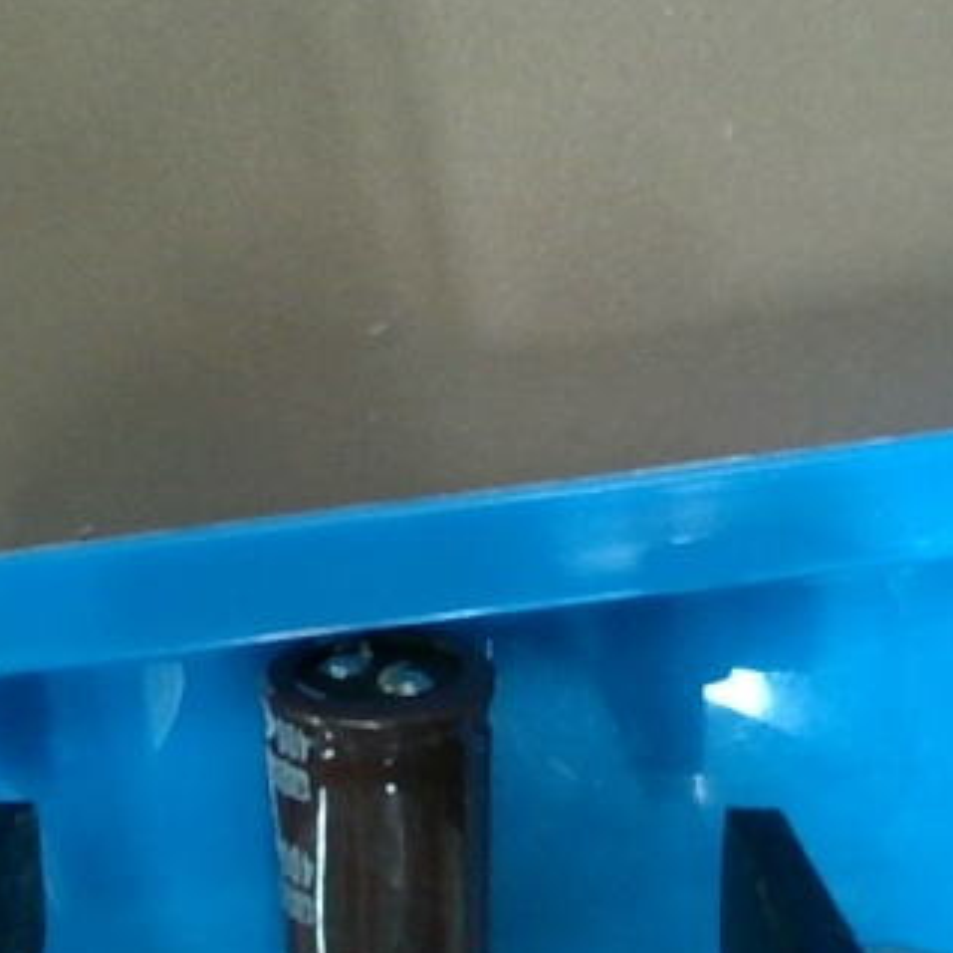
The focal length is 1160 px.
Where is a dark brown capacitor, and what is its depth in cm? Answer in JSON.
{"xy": [374, 721], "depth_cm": 13.6}
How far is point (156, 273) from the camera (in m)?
0.155
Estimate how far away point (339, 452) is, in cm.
15.9
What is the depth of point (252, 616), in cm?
13.2
